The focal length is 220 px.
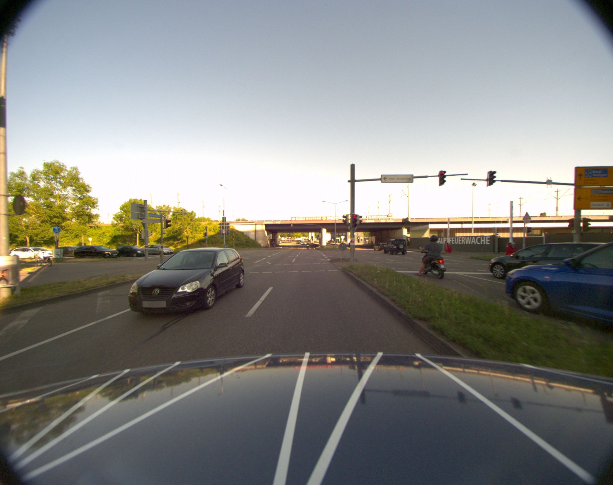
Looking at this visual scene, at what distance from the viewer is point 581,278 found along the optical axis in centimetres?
345

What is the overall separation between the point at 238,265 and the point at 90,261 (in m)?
23.1

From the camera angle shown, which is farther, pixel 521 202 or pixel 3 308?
pixel 521 202

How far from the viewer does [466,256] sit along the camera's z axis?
2385 centimetres

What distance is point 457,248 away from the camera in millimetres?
34546

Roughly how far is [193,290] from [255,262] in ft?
47.0

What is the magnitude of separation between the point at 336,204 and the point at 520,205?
63.7m

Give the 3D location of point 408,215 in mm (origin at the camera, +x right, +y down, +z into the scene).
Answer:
(24144, -6976, 51465)

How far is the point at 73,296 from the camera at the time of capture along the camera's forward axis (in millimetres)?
6871

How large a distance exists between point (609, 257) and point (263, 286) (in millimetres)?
8239

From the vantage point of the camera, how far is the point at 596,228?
45.9m

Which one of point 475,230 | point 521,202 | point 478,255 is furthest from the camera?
point 521,202

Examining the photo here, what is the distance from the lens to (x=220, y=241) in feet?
161

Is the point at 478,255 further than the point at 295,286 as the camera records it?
Yes

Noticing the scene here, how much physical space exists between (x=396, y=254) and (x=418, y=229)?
25.1 metres

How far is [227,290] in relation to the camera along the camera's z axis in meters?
6.18

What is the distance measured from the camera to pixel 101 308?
5.90m

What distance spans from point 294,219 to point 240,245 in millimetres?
14967

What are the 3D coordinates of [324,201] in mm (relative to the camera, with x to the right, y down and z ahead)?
(3496, -9182, 45382)

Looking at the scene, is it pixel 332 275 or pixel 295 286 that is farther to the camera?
pixel 332 275

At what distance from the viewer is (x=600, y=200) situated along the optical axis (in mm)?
12974

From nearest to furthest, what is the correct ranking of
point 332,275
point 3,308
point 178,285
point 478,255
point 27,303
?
1. point 178,285
2. point 3,308
3. point 27,303
4. point 332,275
5. point 478,255

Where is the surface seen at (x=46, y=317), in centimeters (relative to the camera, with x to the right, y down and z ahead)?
(-643, 178, 529)
